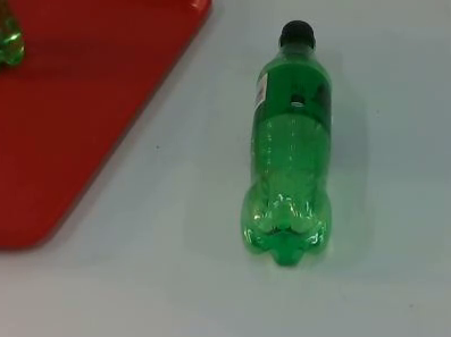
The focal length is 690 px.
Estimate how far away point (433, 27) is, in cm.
66.5
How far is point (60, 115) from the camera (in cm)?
58.3
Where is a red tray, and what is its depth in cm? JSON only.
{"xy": [110, 15], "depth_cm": 67.8}
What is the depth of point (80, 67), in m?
0.625
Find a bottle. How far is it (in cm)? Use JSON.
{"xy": [287, 209], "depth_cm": 45.0}
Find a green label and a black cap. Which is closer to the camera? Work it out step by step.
Green label: at (292, 89), depth: about 51.5 cm
Black cap: at (297, 32), depth: about 59.6 cm
Comparison: 51.5 < 59.6
Closer to the camera: green label
